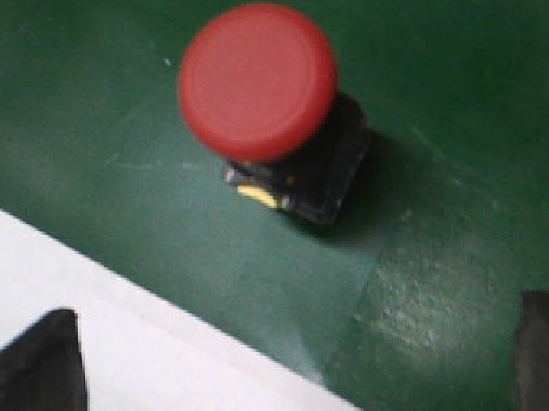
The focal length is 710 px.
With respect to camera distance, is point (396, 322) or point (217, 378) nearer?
point (396, 322)

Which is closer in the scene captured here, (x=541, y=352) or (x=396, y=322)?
(x=541, y=352)

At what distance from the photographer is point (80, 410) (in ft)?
0.366

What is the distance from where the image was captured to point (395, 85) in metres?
0.231

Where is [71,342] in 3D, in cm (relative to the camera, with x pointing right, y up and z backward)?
(-3.0, -2.0, -10.7)

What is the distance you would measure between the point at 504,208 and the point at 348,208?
0.047 meters

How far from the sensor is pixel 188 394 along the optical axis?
0.297 m

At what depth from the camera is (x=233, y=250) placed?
0.231 meters

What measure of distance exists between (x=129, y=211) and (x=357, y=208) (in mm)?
77

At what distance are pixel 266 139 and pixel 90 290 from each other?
0.595ft

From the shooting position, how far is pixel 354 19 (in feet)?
0.784

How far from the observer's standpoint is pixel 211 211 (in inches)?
9.28

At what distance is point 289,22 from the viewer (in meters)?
0.167

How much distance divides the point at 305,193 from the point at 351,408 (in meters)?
0.120

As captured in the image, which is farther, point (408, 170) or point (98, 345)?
point (98, 345)

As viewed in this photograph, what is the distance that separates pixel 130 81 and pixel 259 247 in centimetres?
7.8

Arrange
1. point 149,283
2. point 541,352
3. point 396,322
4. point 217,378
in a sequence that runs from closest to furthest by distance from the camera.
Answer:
point 541,352
point 396,322
point 149,283
point 217,378

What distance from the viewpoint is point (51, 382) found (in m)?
0.100

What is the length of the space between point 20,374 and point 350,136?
5.03 inches

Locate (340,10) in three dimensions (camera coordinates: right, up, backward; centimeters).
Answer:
(2.3, 6.7, -24.1)

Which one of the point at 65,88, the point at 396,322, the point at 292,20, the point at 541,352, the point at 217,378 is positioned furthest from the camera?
the point at 217,378

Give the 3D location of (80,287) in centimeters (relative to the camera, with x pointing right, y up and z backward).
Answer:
(-8.5, -3.6, -31.8)

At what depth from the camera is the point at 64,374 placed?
0.105 meters
